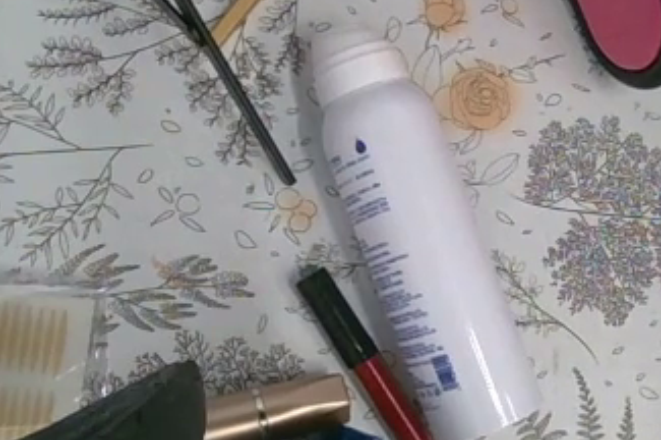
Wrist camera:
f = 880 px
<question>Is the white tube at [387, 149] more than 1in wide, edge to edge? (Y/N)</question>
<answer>Y</answer>
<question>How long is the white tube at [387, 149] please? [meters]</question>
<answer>Probably 0.152m.</answer>
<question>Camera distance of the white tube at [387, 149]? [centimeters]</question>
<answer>Depth: 30.6cm.</answer>
